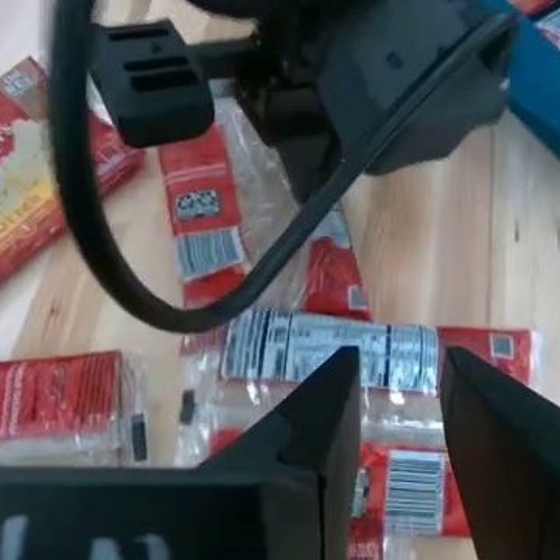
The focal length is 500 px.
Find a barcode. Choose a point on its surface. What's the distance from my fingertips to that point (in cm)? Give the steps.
Where the fingertips would meet: pixel (400, 369), depth ≈ 10.9 cm
Barcode: pixel (416, 473), depth ≈ 23.3 cm
Forward = object depth - fingertip depth = 23.3 - 10.9 = 12.4 cm
Right of the fingertips ≈ 1.9 cm
Down from the fingertips ≈ 7.0 cm
Distance = √(forward² + right² + down²) = √(12.4² + 1.9² + 7.0²) = 14.4 cm
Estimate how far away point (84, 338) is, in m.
0.268
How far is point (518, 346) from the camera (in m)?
0.273
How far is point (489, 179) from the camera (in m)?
0.328
